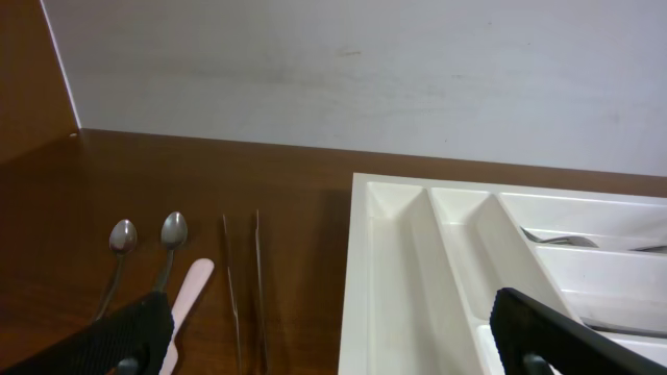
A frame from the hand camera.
Which side of centre, right or left, is the only one the metal spoon at (123, 233) is absent from?

Right

Suppose the white plastic spoon at (200, 271) and a cup placed at the exact middle of the image trade positions. Which way does the cup travel, right or left?

Left

